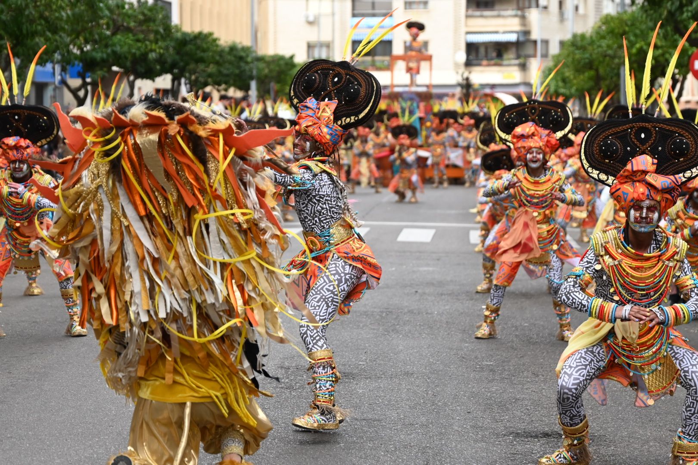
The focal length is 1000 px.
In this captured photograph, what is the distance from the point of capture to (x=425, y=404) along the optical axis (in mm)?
6895

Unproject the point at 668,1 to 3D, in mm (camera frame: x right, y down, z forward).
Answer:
(4982, -3611, 15555)

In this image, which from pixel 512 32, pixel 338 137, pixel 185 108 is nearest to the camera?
pixel 185 108

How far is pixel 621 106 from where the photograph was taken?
13648 millimetres

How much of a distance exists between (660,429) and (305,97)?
3175 mm

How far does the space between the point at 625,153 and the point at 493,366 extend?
2970 mm

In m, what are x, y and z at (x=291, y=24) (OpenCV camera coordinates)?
(-4.27, -15.35, 73.50)

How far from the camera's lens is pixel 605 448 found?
5.90 metres

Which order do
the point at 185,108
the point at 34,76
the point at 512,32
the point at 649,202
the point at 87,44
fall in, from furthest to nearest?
the point at 512,32 > the point at 34,76 > the point at 87,44 > the point at 649,202 > the point at 185,108

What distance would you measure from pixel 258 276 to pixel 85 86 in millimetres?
21714

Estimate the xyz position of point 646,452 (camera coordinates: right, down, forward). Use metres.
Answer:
(1.74, 1.29, 5.83)

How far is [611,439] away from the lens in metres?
6.09

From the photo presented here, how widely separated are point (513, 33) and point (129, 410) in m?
66.4

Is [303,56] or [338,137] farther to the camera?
[303,56]

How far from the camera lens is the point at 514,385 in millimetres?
7473

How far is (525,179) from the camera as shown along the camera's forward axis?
30.2ft

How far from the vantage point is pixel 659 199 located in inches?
209

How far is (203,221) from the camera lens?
170 inches

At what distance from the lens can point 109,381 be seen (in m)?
4.56

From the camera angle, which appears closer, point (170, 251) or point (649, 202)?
point (170, 251)

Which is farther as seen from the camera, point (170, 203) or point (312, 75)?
point (312, 75)

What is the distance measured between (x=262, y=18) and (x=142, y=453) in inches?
2892

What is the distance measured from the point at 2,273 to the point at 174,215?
5.81 meters
